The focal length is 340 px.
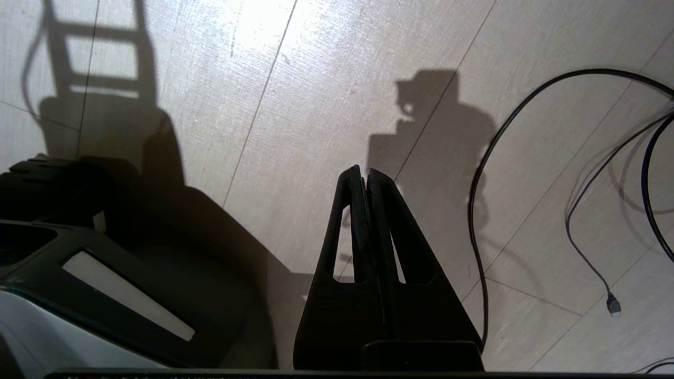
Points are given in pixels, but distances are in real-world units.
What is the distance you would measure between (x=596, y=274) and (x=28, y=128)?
0.837 metres

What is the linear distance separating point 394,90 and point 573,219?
12.96 inches

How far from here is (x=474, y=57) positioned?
396mm

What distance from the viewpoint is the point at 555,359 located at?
61.5 cm

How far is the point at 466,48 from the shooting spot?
39.2cm

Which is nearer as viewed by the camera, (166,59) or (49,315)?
(49,315)

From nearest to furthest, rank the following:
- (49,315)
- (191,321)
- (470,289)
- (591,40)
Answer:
(49,315) → (191,321) → (591,40) → (470,289)

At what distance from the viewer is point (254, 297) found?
50.8cm

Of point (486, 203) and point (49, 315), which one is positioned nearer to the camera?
point (49, 315)

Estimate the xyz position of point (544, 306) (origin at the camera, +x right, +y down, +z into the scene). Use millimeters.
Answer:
(341, 195, 559)

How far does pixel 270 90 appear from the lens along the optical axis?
411 mm

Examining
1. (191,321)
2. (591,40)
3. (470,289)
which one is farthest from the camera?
(470,289)

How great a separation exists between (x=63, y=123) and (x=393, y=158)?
421mm

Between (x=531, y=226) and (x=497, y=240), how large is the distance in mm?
51

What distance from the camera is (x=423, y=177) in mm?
457

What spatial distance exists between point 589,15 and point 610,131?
151mm

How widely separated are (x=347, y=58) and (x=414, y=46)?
0.078m

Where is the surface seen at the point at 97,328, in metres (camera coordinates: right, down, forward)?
(-0.175, 0.101, 0.242)

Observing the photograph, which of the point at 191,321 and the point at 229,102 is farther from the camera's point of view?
the point at 229,102

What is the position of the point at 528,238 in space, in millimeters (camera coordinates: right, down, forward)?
(281, 73, 501)

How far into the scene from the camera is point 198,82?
407 mm

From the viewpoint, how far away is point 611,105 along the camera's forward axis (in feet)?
1.388

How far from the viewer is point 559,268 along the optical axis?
0.528 meters
